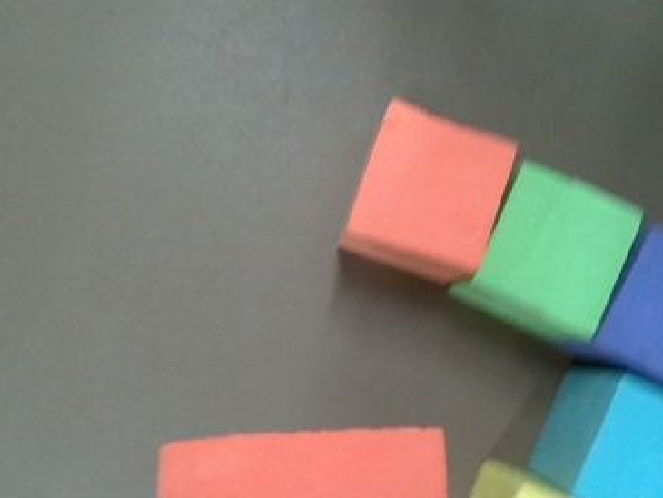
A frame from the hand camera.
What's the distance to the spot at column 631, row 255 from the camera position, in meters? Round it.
Estimated at 0.32m.
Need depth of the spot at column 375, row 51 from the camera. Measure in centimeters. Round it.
It's about 37cm away.
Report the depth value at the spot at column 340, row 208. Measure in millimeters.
Looks like 360mm.
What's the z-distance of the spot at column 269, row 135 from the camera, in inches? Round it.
The camera is 14in from the spot at column 269, row 135.
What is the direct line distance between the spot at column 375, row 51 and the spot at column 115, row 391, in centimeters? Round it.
About 21cm, straight-line.
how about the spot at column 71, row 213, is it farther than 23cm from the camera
yes
